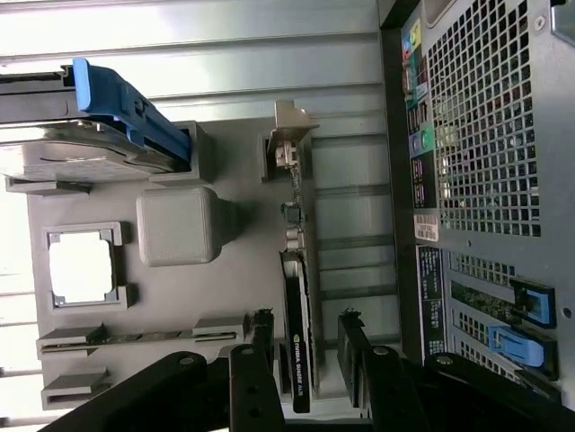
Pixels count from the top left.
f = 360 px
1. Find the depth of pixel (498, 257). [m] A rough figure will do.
0.16 m.
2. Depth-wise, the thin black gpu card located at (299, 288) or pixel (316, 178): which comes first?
The thin black gpu card located at (299, 288).
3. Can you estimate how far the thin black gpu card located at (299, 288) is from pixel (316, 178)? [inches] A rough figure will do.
4 in.
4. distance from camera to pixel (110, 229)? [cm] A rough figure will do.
26 cm.
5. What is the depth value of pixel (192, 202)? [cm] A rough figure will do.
13 cm.
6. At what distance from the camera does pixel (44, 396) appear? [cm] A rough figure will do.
25 cm.
